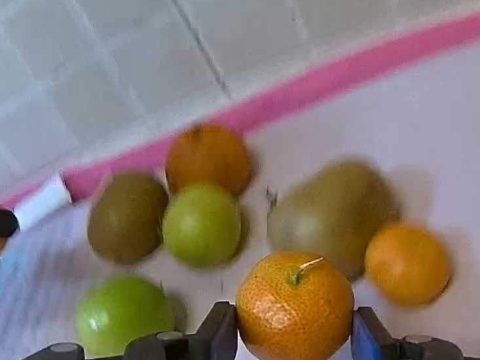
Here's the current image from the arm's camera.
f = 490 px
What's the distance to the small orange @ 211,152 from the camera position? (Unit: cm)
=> About 30.4cm
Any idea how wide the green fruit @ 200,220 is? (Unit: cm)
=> About 4.5cm
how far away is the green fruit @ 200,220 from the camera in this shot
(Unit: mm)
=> About 270mm
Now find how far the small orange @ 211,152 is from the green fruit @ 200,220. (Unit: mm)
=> About 53mm
